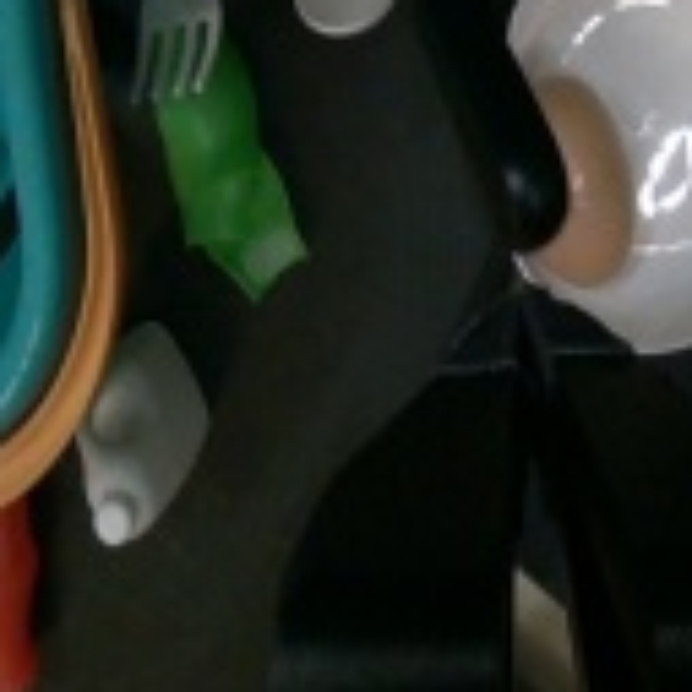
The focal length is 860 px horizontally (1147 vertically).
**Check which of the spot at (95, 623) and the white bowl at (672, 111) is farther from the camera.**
the spot at (95, 623)

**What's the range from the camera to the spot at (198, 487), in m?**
About 0.345 metres.

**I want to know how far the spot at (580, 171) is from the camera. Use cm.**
The spot at (580, 171) sits about 27.1 centimetres away.

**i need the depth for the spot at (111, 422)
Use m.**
The depth is 0.290 metres.

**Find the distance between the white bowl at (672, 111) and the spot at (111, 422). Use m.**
Approximately 0.205 metres.

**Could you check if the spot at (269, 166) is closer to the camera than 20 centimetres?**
No.

